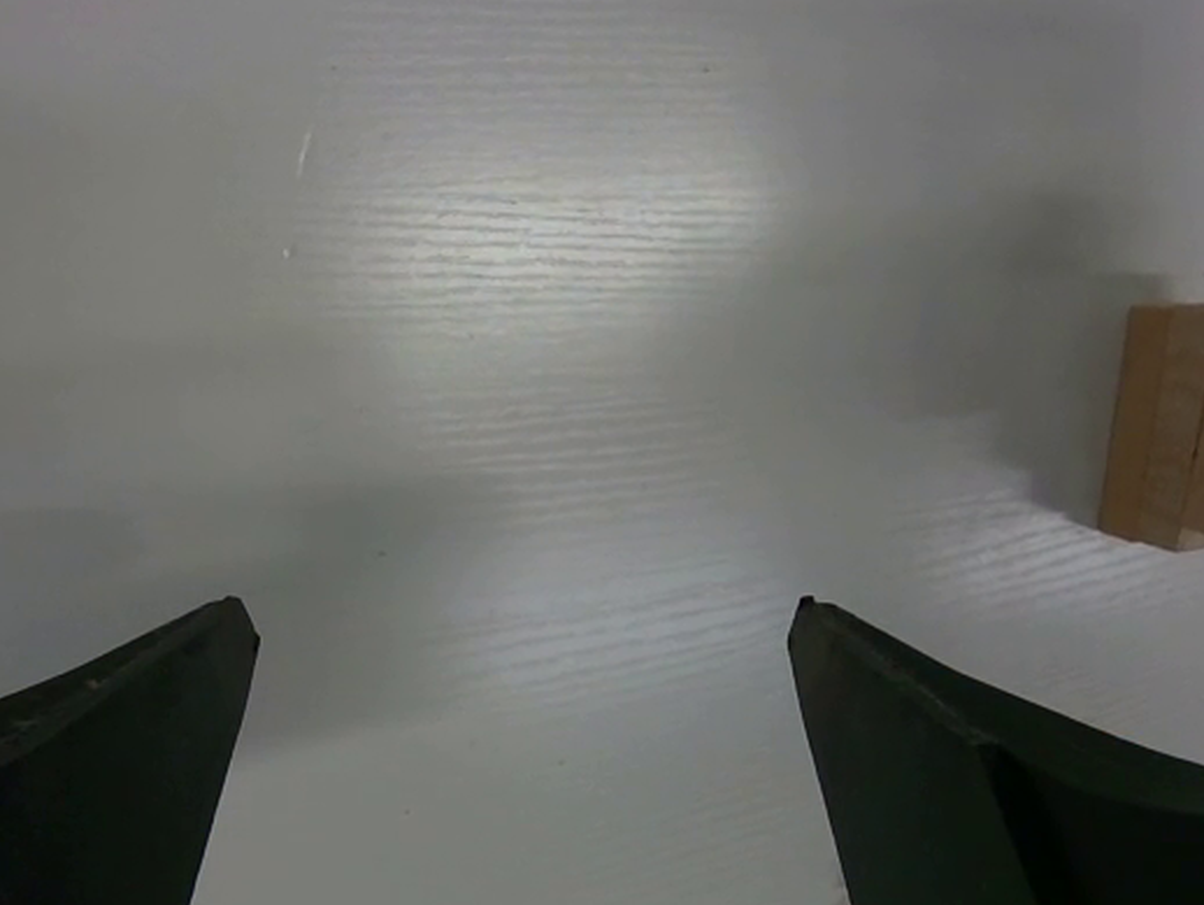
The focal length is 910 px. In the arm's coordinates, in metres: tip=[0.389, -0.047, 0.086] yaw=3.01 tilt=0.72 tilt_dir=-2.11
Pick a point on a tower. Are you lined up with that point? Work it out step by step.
Tower: at (1195, 426)
Where the gripper would land if lowered vertically: (421, 519)
Offset right in the image: about 0.228 m
Offset up in the image: about 0.014 m
Image right, in the arm's axes = (cos(yaw), sin(yaw)) = (cos(3.01), sin(3.01)) = (-0.991, 0.131)
Image up, in the arm's axes = (-sin(yaw), cos(yaw)) = (-0.131, -0.991)
Move = offset right * image right + offset up * image up = 0.228 * (-0.991, 0.131) + 0.014 * (-0.131, -0.991) = (-0.228, 0.016) m
New position = tip + move = (0.389, -0.047) + (-0.228, 0.016) = (0.161, -0.031) m
Length of the move = sqrt((-0.228)^2 + 0.016^2) = 0.229 m
Lined up (within 0.02 m)? 0.229 >= 0.02, so no
